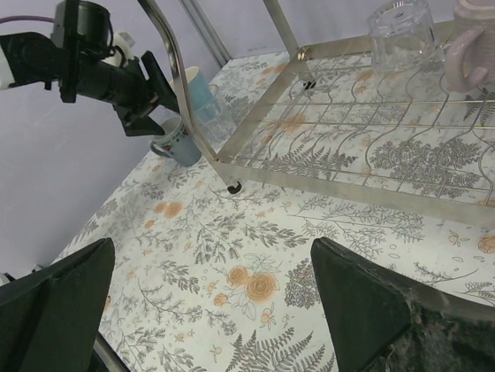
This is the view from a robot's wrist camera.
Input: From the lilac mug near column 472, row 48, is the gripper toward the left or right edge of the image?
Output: left
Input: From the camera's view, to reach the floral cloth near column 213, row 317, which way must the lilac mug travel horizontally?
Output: left
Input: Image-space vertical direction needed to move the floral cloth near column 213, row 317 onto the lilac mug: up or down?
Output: up
